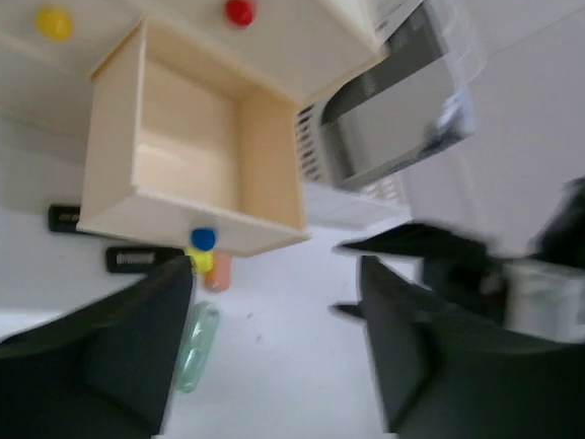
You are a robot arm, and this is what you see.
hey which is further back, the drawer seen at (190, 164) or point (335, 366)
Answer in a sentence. Looking at the drawer seen at (190, 164) and point (335, 366), the one further back is point (335, 366).
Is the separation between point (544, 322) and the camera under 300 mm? Yes
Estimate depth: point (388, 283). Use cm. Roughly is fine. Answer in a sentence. Seen from the camera, point (388, 283) lies at a depth of 11 cm.
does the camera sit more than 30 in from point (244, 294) No
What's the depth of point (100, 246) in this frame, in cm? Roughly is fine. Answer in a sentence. Seen from the camera, point (100, 246) lies at a depth of 33 cm.
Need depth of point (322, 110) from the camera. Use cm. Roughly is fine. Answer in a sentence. The z-distance from the camera to point (322, 110) is 52 cm.
